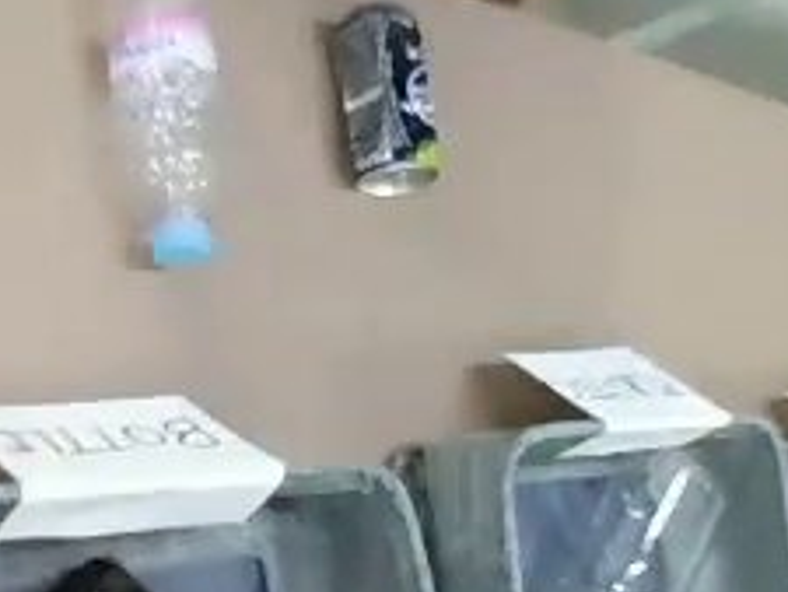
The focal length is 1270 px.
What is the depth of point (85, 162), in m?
0.654
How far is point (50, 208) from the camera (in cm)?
63.7
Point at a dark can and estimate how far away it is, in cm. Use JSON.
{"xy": [383, 75], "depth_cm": 75.4}
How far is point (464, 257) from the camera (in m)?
0.830
